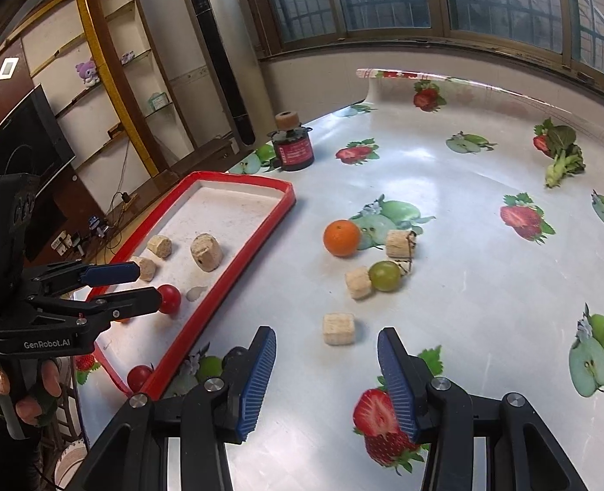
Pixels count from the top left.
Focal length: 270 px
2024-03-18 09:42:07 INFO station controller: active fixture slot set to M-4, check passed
> Given the cork block located at (x=338, y=328) and the spot at (x=474, y=146), return the one closer to the camera. Reply in plain English.
The cork block located at (x=338, y=328) is closer.
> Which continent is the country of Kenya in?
Africa
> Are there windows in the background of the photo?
Yes, along the back wall.
> At what distance from the camera does the spot at (x=260, y=219) appear in millimeters? Reply in plain English.
About 334 mm.
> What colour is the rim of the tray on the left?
The rim of the tray is red.
> What distance is the orange located at (x=342, y=237) from the camera at in millimeters? Reply in plain English.
About 248 mm.
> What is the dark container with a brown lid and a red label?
A bottle or jar
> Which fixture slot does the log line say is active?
The active fixture slot is M-4.
> How far into the scene is the spot at (x=133, y=304), counting from the camera in millimeters? Reply in plain English.
Depth: 151 mm.
